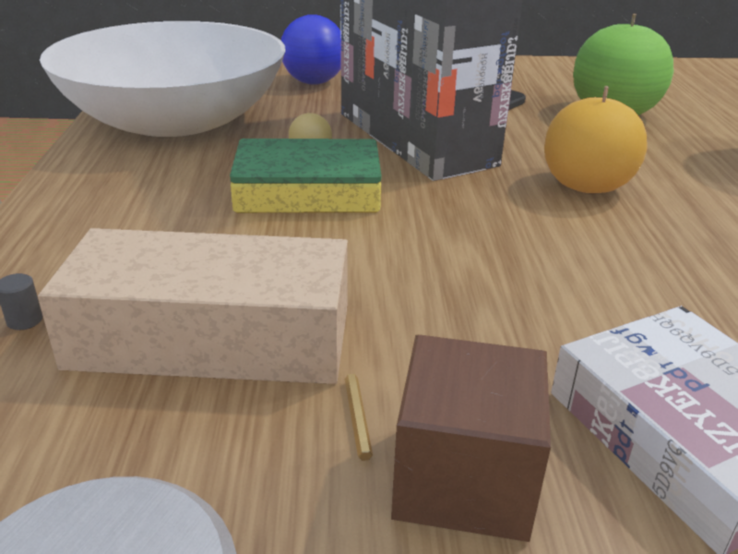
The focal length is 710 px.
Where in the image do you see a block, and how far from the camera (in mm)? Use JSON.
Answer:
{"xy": [472, 438], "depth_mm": 236}

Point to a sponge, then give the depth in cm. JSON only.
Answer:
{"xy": [306, 175], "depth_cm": 45.4}

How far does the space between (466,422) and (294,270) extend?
0.408 feet

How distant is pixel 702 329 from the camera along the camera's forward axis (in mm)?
323

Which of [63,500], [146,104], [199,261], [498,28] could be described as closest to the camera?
[63,500]

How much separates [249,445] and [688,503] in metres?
0.17

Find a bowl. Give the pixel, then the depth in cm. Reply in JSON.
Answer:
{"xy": [165, 66], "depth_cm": 65.6}

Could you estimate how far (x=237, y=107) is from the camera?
21.76 inches

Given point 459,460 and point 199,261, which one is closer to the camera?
point 459,460

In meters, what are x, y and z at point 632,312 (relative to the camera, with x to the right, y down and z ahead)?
(0.141, 0.019, 0.382)

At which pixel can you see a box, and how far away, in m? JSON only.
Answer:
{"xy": [199, 306], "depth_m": 0.308}

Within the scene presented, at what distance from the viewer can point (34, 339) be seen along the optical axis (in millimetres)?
352

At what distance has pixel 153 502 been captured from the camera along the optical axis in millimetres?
227

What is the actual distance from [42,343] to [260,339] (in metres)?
0.12

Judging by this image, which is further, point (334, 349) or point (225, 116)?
point (225, 116)

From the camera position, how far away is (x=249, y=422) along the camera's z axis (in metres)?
0.31

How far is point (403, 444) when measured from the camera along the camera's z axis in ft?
0.80

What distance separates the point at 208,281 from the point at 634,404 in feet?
0.61

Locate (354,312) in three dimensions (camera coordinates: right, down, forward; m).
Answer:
(-0.008, 0.019, 0.377)

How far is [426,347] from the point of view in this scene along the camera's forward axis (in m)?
0.27

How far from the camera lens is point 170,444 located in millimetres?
296
